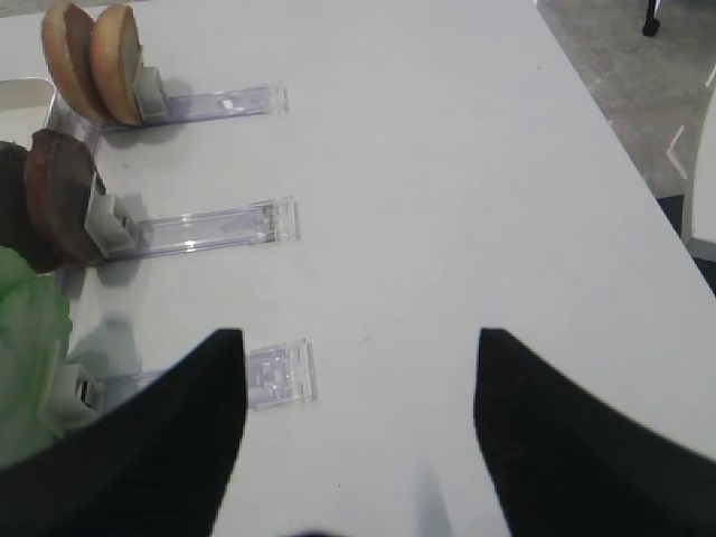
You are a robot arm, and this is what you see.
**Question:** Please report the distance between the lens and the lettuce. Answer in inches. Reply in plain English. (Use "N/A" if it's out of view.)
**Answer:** It's about 11.0 inches away.

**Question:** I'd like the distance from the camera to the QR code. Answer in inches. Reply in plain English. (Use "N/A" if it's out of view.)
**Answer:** N/A

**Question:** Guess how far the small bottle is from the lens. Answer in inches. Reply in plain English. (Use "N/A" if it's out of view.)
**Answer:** N/A

